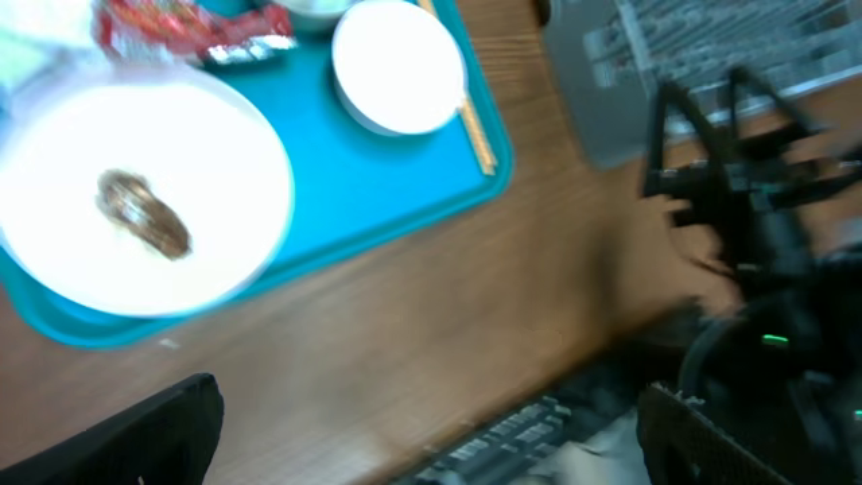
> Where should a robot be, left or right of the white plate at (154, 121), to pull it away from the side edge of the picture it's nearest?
right
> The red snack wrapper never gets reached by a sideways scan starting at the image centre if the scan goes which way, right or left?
right
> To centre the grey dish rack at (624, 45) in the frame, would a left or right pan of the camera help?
right
